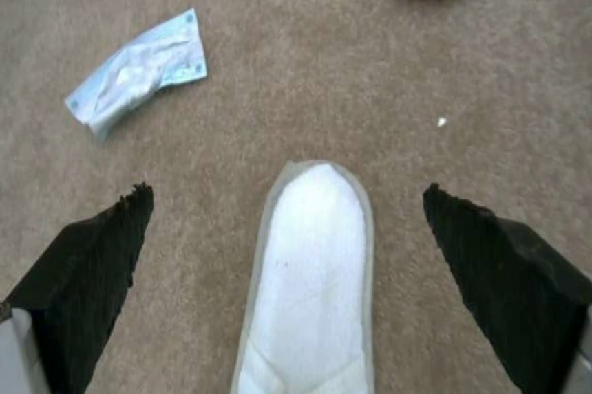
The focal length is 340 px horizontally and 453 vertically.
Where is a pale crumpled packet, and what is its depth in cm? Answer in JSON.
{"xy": [136, 75], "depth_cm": 39.0}
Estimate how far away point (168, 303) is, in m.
0.289
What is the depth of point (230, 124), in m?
0.343
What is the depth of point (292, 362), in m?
0.214
